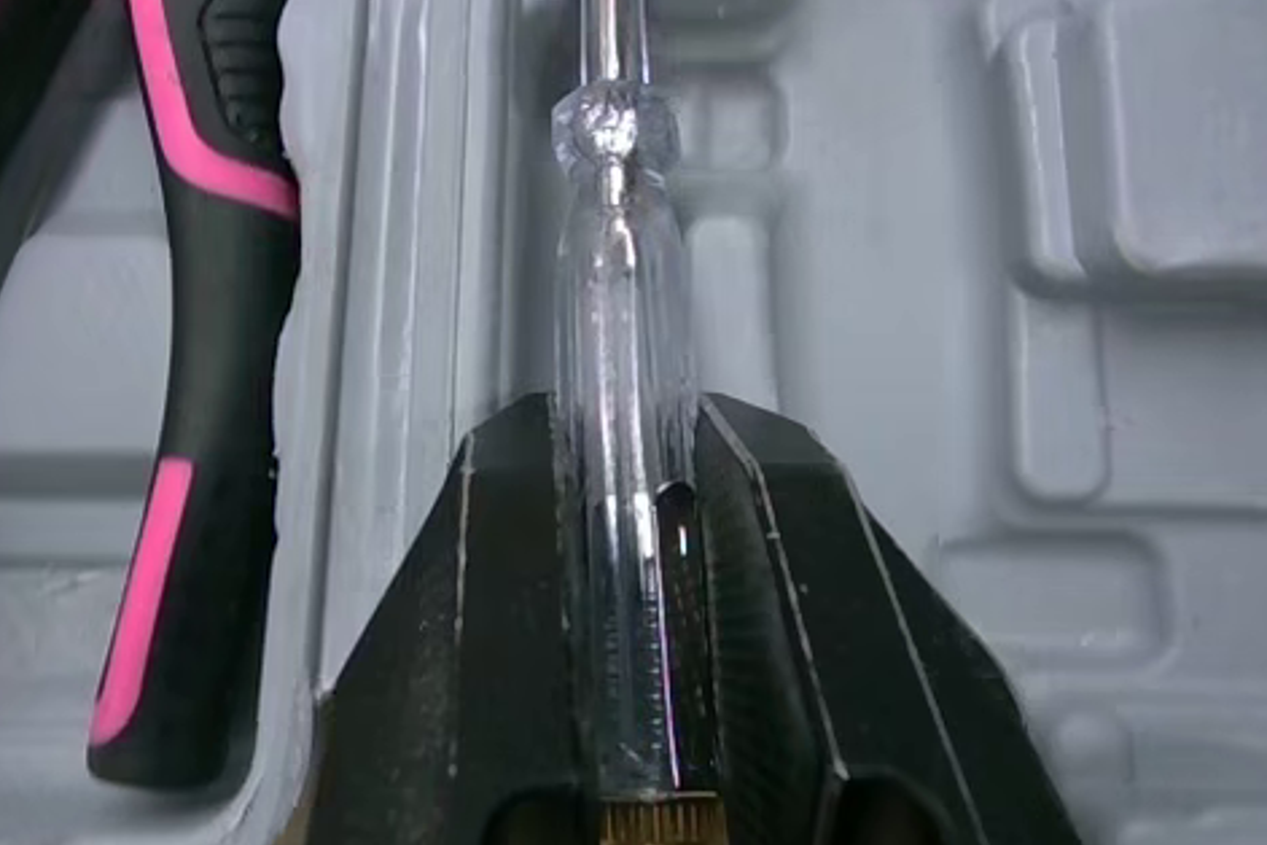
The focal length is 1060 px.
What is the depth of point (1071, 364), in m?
0.114
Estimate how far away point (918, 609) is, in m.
0.066
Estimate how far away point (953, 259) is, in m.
0.119
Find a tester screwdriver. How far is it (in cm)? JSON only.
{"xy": [617, 240], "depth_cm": 9.9}
